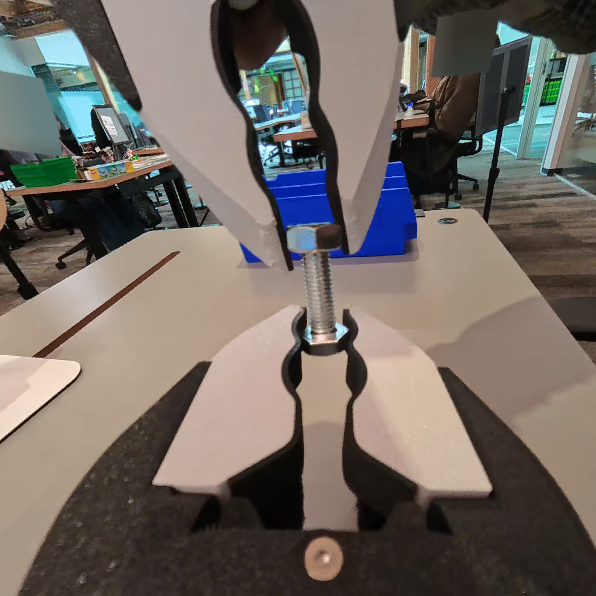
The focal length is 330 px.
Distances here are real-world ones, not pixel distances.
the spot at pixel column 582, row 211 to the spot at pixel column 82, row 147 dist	4.35 m
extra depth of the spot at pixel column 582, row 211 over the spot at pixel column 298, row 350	2.43 m
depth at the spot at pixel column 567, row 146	3.37 m
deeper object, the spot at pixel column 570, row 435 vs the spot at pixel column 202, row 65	the spot at pixel column 570, row 435
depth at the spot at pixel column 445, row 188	2.13 m
